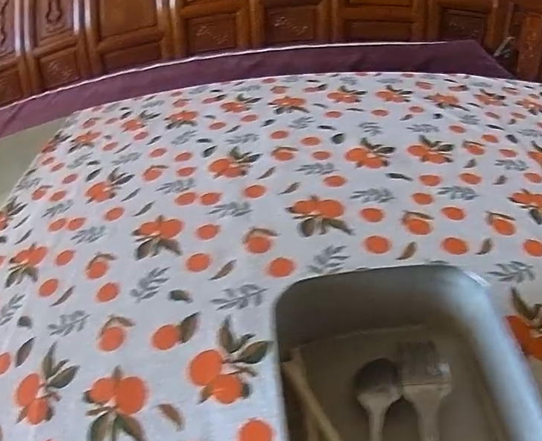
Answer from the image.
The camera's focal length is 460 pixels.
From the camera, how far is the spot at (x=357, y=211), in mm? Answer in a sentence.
The z-distance from the camera to the spot at (x=357, y=211) is 387 millimeters.

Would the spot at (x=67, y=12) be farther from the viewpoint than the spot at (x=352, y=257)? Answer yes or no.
yes

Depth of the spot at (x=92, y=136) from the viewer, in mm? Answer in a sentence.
The range from the camera to the spot at (x=92, y=136) is 604 millimeters.

